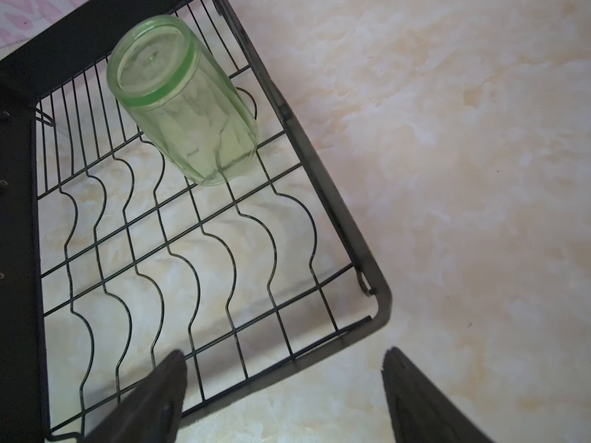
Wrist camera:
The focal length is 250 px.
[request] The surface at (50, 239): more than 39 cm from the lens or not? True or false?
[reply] False.
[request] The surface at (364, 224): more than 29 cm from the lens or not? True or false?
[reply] False.
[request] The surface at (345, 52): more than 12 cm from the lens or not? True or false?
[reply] True.
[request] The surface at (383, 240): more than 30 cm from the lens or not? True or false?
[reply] False.
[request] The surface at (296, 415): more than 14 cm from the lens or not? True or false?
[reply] True.
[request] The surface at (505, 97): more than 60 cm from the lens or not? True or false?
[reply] False.
